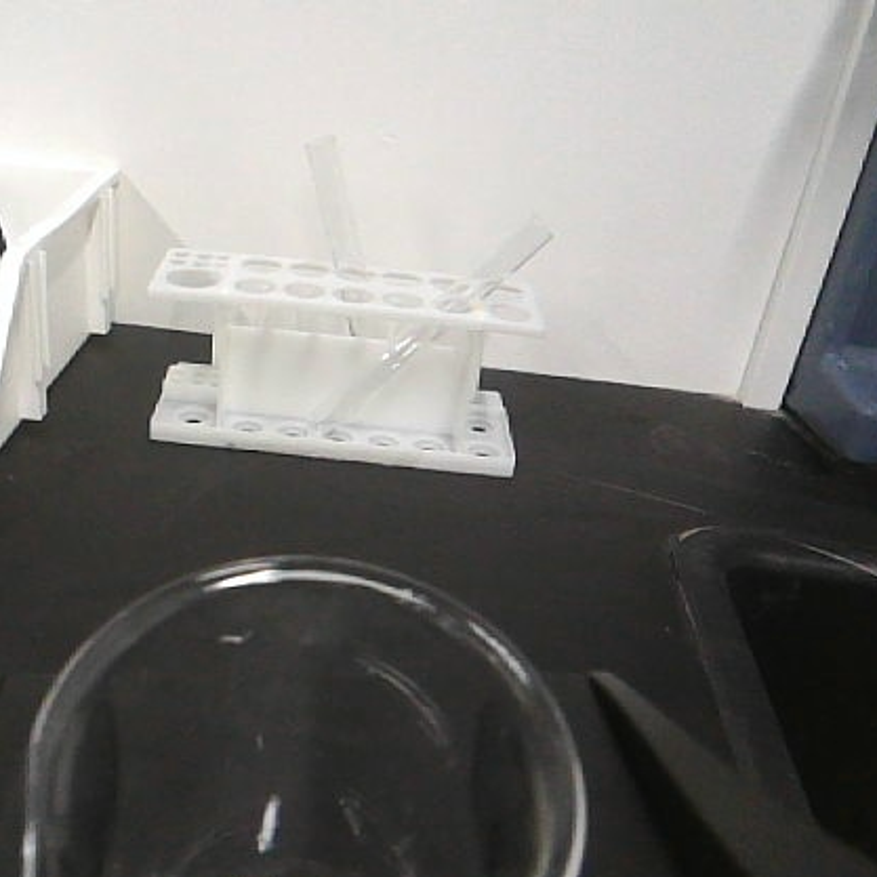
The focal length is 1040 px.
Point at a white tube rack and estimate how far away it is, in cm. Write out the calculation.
Location: (310, 335)
Edge pixels: (331, 456), (351, 268)
Apparent size = √((351 - 331)² + (456 - 268)²) = 189 px
Real size ≈ 11.2 cm
Depth = focal length × real size / apparent size = 1040 × 11.2 / 189 = 61.6 cm
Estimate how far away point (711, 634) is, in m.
0.51
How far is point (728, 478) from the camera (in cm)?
64.0
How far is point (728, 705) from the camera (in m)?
0.46
